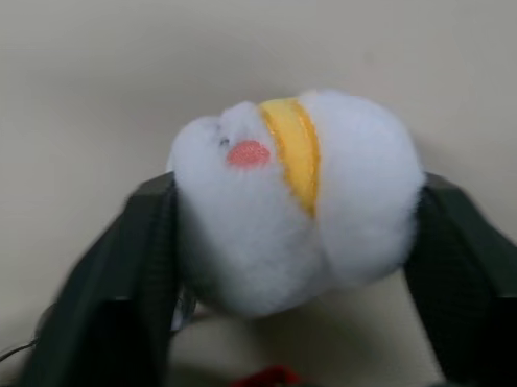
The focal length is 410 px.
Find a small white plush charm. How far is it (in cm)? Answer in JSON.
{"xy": [299, 188], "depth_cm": 7.9}
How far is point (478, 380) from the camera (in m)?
0.07
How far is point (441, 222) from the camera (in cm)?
7.2
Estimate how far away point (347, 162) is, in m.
0.08
